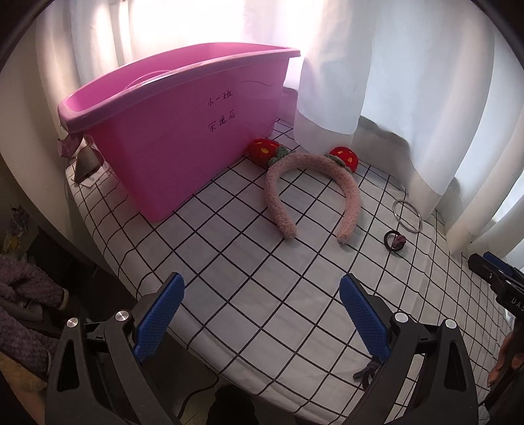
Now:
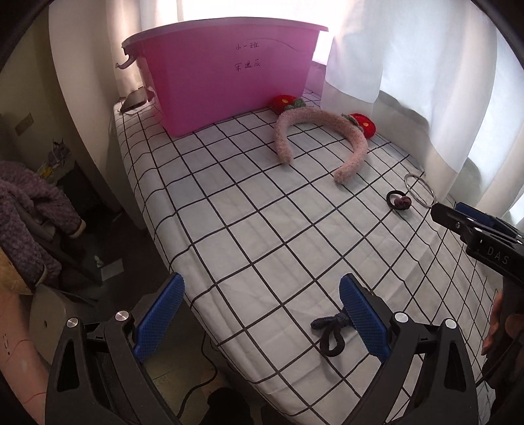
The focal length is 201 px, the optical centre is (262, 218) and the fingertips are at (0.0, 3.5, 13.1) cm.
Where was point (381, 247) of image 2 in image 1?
[389, 294]
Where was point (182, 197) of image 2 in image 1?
[203, 308]
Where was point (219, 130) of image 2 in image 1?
[202, 203]
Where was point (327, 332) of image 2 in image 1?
[365, 378]
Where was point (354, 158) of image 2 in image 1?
[353, 212]
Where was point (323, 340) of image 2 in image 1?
[364, 383]
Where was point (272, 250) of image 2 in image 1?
[308, 335]
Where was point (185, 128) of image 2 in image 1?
[164, 210]
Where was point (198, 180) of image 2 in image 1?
[209, 282]
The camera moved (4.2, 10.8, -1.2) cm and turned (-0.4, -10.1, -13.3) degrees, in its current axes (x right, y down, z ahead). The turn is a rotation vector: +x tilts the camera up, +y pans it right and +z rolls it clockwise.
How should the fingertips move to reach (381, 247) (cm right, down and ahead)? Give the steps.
Match in image 1: (389, 294)
Lens distortion: too large to triangulate
Estimated depth ≈ 19.9 cm
Right of the camera ≈ 13.5 cm
Down from the camera ≈ 3.3 cm
Offset = (right, down, depth) - fingertips = (13.5, 3.3, 19.9) - (0.0, 3.5, 13.1) = (13.5, -0.2, 6.8) cm
Between the fingers? no
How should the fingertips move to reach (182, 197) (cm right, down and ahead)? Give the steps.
Match in image 1: (203, 308)
Lens distortion: too large to triangulate
Estimated depth ≈ 22.3 cm
Right of the camera ≈ -9.4 cm
Down from the camera ≈ -2.5 cm
Offset = (right, down, depth) - fingertips = (-9.4, -2.5, 22.3) - (0.0, 3.5, 13.1) = (-9.4, -6.0, 9.2) cm
Between the fingers? no
